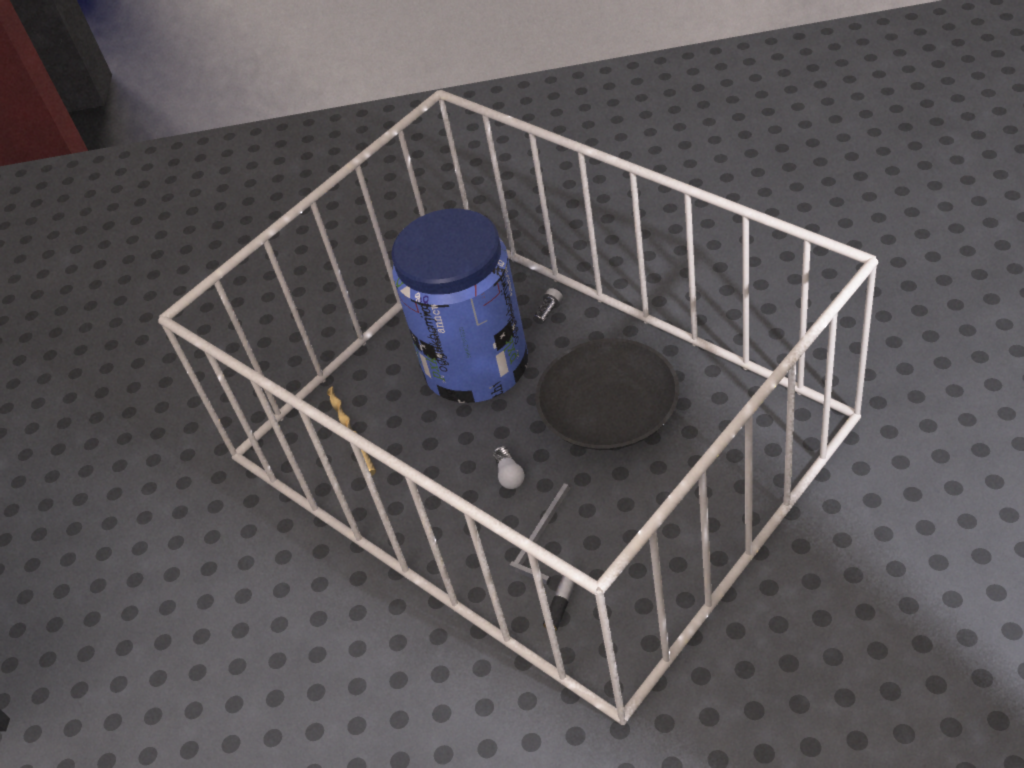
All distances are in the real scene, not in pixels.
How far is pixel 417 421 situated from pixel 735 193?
0.356 metres

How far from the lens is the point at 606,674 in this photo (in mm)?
764

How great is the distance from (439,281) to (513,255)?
20.4 cm

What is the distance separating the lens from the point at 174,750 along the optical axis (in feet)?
2.541

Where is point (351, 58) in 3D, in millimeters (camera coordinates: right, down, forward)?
(-362, -735, 2675)

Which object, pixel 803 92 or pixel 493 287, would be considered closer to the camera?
pixel 493 287

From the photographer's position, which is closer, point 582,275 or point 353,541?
point 353,541

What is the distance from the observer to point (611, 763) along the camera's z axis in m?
0.725

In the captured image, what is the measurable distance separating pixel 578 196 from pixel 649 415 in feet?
0.892

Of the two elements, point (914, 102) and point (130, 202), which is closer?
point (914, 102)

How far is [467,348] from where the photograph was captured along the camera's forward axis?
0.879m

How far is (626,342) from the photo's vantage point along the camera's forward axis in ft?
3.004

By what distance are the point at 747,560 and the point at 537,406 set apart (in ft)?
0.640

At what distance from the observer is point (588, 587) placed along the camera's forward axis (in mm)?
623

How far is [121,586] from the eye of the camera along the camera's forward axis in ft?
2.846

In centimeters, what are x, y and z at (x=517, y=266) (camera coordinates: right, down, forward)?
(0.5, -10.2, 102.8)

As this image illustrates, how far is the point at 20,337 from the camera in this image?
3.494 feet

